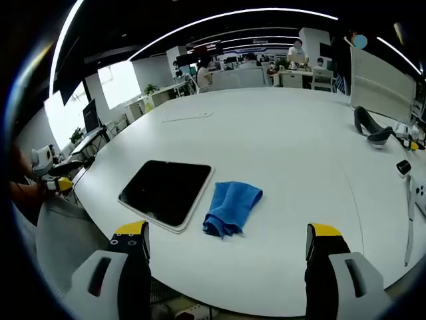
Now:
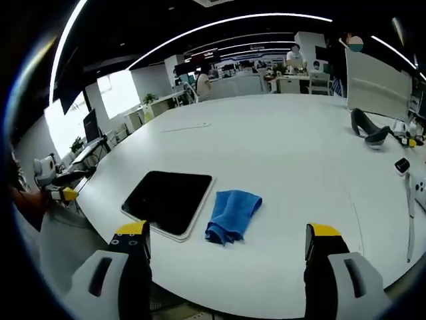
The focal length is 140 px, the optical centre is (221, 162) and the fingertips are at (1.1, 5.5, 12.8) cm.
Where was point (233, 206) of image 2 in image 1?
[233, 197]
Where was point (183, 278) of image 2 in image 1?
[180, 272]
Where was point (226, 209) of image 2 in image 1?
[225, 200]
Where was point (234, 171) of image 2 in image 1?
[234, 162]
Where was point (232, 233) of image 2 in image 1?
[231, 225]
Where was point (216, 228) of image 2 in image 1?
[214, 220]
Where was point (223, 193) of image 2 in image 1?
[223, 184]
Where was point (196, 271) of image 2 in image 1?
[193, 264]
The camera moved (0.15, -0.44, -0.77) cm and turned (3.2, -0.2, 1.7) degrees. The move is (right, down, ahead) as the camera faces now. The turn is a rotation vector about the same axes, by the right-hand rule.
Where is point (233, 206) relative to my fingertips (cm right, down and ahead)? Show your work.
In image 1: (233, 197)
Lens distortion: small
Corrected for the turn = (233, 197) rotated by (-3.2, 0.2, -1.7) degrees = (235, 205)
Disparity in x = 235 - 233 = 2 px, too small to triangulate
Estimated depth ~ 23.1 cm
Right of the camera ~ 2.2 cm
Down from the camera ~ 7.4 cm
Offset = (right, down, depth) - fingertips = (2.2, 7.4, 23.1) - (1.1, 5.5, 12.8) = (1.1, 1.9, 10.3) cm
Between the fingers? no
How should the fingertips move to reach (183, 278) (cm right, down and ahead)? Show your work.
In image 1: (180, 272)
Lens distortion: too large to triangulate
Estimated depth ~ 15.7 cm
Right of the camera ~ -5.9 cm
Down from the camera ~ 18.1 cm
Offset = (right, down, depth) - fingertips = (-5.9, 18.1, 15.7) - (1.1, 5.5, 12.8) = (-7.0, 12.6, 2.9) cm
Between the fingers? no
